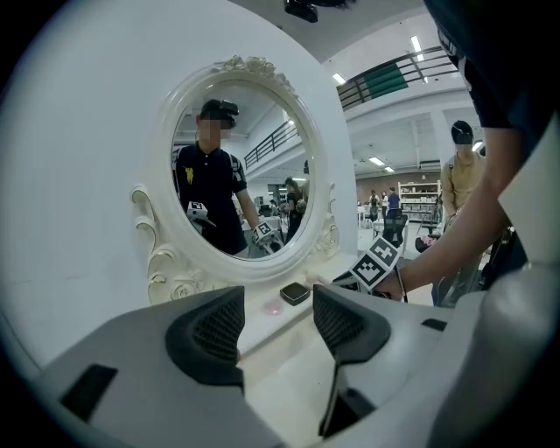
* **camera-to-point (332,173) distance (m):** 0.566
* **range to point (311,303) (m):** 0.316
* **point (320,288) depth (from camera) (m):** 0.085
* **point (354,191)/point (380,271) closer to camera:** point (380,271)
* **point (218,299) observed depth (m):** 0.066
